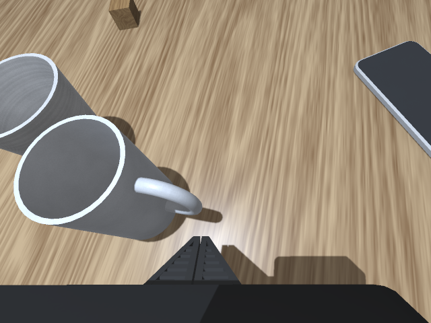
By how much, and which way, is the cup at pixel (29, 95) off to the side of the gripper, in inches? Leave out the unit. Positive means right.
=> -6.3
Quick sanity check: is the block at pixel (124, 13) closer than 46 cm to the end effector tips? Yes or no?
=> Yes.
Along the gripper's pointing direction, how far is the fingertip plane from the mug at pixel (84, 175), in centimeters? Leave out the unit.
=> 4.8
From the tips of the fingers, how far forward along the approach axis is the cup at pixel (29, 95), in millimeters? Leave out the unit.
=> 75
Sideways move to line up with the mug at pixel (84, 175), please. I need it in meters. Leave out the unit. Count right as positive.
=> -0.099
